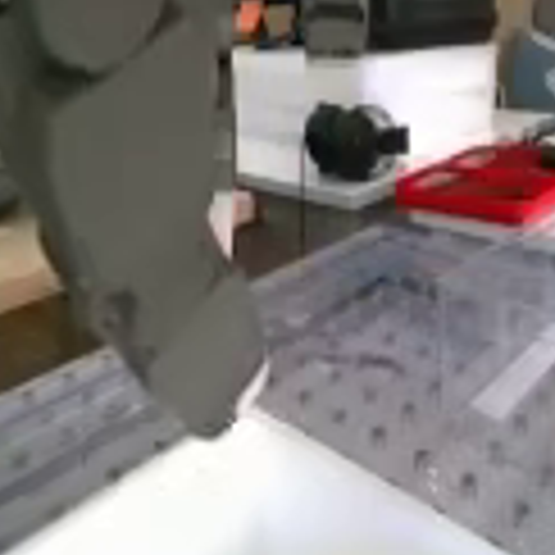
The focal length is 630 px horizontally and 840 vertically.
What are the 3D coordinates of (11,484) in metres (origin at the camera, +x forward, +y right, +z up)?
(0.301, -0.122, -0.071)

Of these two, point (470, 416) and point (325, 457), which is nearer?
point (325, 457)

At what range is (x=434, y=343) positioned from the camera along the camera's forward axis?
37.7 cm

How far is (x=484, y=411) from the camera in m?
0.309

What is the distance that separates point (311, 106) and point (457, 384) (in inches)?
36.24

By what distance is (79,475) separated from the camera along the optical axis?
302 millimetres

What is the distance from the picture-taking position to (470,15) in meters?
1.255

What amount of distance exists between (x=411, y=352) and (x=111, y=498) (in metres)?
0.236

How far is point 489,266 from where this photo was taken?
0.305 meters

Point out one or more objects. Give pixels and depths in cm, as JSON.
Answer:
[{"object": "white container", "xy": [229, 548], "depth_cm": 19.0}]

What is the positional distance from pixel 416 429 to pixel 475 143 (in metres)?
1.117

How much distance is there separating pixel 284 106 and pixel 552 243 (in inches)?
36.45

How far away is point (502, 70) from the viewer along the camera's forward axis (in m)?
2.778

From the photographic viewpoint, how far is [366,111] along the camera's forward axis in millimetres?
975

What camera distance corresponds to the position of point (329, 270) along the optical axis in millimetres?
491

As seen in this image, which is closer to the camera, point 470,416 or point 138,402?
point 470,416

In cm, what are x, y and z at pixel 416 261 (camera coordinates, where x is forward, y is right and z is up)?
(49.3, 11.1, 1.0)

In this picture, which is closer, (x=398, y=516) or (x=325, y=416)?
(x=398, y=516)
